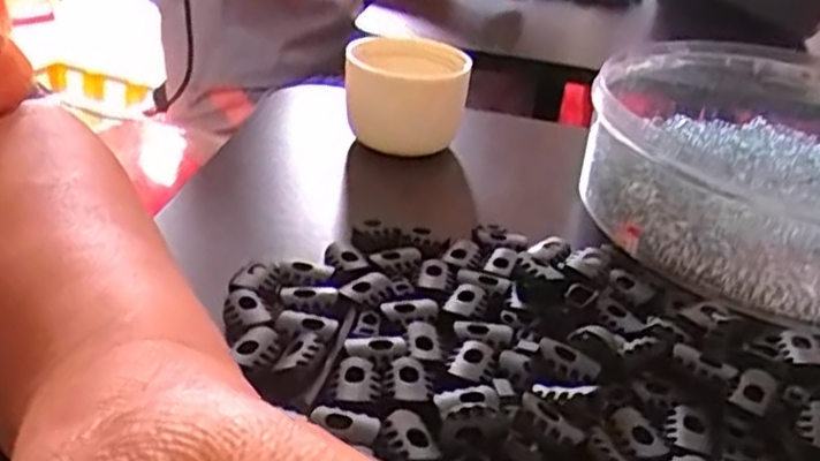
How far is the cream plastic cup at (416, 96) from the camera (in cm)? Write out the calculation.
Edges: (344, 86), (469, 86)
Actual size ≈ 6.9 cm
Apparent size = 469 - 344 = 125 px
Focal length ≈ 820 px
Depth = focal length × actual size / apparent size = 820 × 6.9 / 125 = 45.3 cm
